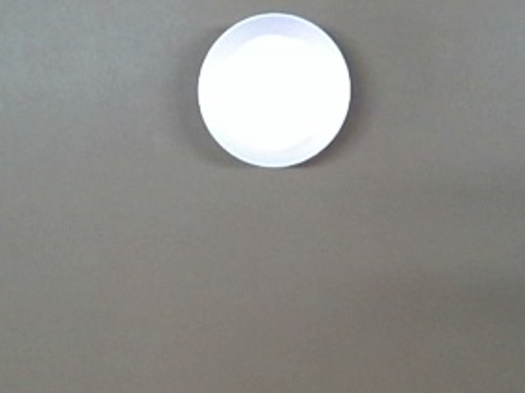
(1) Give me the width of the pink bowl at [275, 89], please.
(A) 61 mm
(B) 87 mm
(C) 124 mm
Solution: (C)
